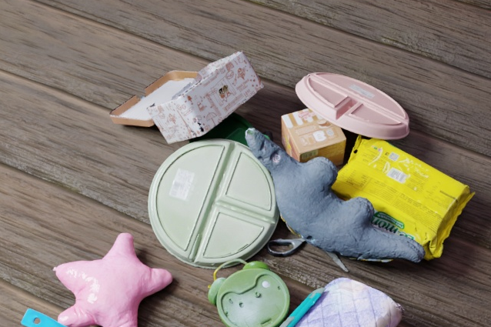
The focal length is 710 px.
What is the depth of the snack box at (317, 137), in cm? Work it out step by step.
Opposite edges: (281, 138), (346, 138)
Actual span ≈ 12.1 cm
Span in the image = 346 - 281 = 65 px
Distance from the camera = focal length × actual span / span in the image = 710 × 12.1 / 65 = 132.2 cm
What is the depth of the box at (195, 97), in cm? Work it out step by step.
Opposite edges: (133, 125), (243, 52)
Actual span ≈ 24.4 cm
Span in the image = √((243 - 133)² + (125 - 52)²) = 132 px
Distance from the camera = focal length × actual span / span in the image = 710 × 24.4 / 132 = 131.2 cm
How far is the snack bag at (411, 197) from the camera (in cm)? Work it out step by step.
Opposite edges: (342, 166), (452, 226)
Actual span ≈ 22.1 cm
Span in the image = √((452 - 342)² + (226 - 166)²) = 125 px
Distance from the camera = focal length × actual span / span in the image = 710 × 22.1 / 125 = 125.5 cm
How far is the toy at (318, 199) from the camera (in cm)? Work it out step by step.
Opposite edges: (249, 128), (389, 259)
Actual span ≈ 32.2 cm
Span in the image = √((389 - 249)² + (259 - 128)²) = 192 px
Distance from the camera = focal length × actual span / span in the image = 710 × 32.2 / 192 = 119.1 cm
